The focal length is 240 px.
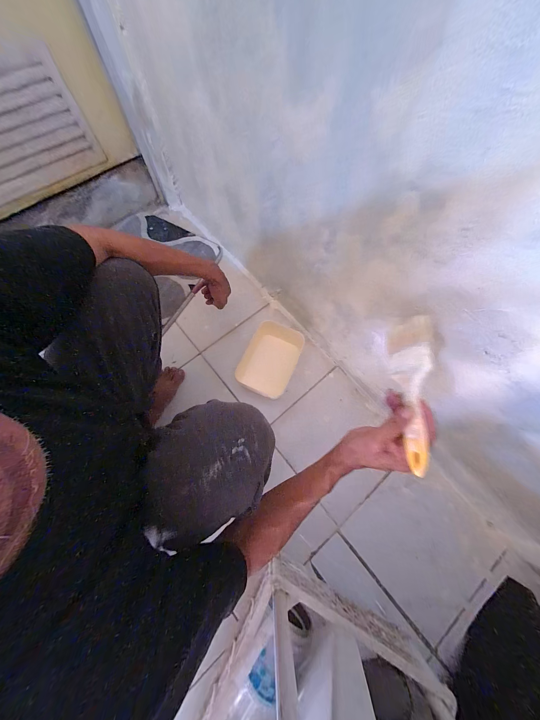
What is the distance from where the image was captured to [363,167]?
32.3 centimetres

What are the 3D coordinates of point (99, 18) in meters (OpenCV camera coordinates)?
(-0.370, -0.743, 0.523)

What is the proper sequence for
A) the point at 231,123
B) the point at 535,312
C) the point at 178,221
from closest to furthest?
the point at 535,312
the point at 231,123
the point at 178,221

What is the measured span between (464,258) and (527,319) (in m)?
0.10

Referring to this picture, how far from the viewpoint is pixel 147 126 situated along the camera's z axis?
2.215 ft

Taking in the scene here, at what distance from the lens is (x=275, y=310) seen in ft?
2.51

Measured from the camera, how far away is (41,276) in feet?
1.02

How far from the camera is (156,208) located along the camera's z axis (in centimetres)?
84.9

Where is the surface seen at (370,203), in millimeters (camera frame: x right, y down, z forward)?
(144, -223, 344)

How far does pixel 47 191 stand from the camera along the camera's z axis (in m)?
0.69

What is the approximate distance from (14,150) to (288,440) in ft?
3.33

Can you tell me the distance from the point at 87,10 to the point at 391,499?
4.280 feet

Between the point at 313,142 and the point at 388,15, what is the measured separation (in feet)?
0.49

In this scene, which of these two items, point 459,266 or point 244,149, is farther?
point 244,149

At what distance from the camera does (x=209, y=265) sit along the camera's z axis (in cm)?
53.0

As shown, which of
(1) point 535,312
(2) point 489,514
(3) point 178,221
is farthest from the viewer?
(3) point 178,221

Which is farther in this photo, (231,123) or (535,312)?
(231,123)

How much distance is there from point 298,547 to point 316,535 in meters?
0.05

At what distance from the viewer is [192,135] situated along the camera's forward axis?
63.3 cm

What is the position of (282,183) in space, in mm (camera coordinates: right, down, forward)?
(23, -330, 450)

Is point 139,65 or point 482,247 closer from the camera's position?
point 482,247

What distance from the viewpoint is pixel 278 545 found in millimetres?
350

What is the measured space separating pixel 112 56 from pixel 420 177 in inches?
31.75
